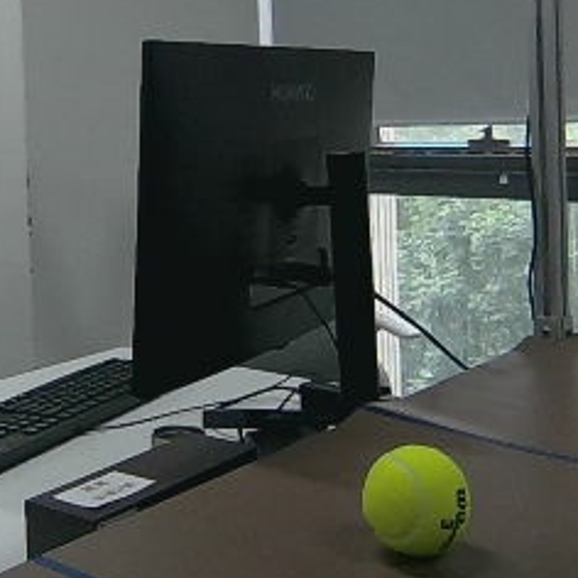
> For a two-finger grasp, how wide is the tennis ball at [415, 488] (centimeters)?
6.5 centimeters
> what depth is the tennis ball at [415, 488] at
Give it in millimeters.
713 millimeters
